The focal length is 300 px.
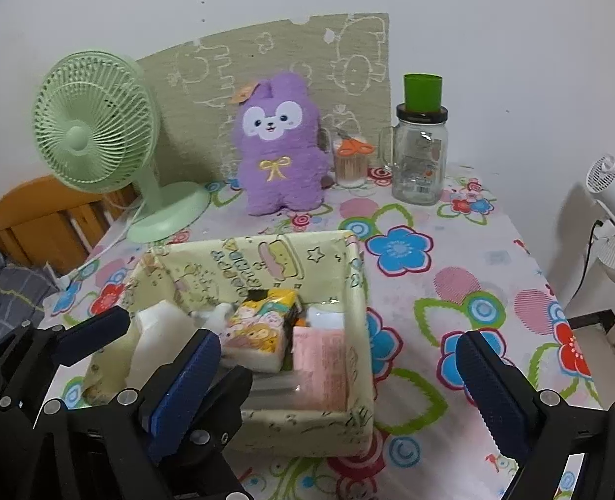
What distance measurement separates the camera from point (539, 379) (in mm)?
195

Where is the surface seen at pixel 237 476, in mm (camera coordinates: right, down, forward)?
(-60, 177, 185)

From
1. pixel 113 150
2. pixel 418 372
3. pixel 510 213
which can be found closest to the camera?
pixel 418 372

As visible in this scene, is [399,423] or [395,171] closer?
[399,423]

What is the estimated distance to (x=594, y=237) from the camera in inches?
15.63

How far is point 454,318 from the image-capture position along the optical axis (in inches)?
10.57

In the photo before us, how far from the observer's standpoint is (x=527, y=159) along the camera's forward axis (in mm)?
476

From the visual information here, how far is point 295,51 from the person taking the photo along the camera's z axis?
0.416 m

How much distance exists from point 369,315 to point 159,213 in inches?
15.34

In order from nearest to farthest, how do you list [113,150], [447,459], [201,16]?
[447,459]
[113,150]
[201,16]

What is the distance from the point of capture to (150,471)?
47 millimetres

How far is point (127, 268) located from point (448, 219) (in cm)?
48.2

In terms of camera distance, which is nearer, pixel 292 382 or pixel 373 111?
pixel 292 382

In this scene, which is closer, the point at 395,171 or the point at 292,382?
the point at 292,382

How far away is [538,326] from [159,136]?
682mm

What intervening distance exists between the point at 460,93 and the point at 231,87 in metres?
0.398

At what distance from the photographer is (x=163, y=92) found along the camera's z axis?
468 mm

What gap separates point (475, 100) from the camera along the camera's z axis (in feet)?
1.402

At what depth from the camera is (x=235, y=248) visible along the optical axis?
0.834ft

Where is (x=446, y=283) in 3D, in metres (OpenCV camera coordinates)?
(0.151, 0.037, 0.304)

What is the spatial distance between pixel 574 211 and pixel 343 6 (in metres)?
0.694

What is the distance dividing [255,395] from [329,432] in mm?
84

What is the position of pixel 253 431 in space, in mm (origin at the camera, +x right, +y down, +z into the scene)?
(-31, 97, 140)
